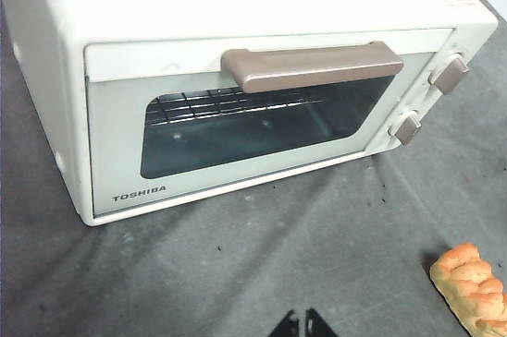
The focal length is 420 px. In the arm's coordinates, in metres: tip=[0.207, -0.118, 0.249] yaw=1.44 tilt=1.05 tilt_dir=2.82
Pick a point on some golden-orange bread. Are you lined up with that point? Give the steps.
Golden-orange bread: pixel (488, 313)
Where the gripper would land if it went straight down: below the image
Offset right in the image ≈ 0.251 m
Offset up in the image ≈ 0.121 m
Image right, in the arm's axes = (cos(yaw), sin(yaw)) = (cos(1.44), sin(1.44)) = (0.130, 0.991)
Image up, in the arm's axes = (-sin(yaw), cos(yaw)) = (-0.991, 0.130)
Move = offset right × image right + offset up × image up = 0.251 × (0.130, 0.991) + 0.121 × (-0.991, 0.130) = (-0.087, 0.264) m
Target = tip + move = (0.207, -0.118) + (-0.087, 0.264) = (0.120, 0.146) m
Distance to move = √((-0.087)² + 0.264²) = 0.278 m
Lined up (within 0.02 m)? 0.278 ≥ 0.02, so no
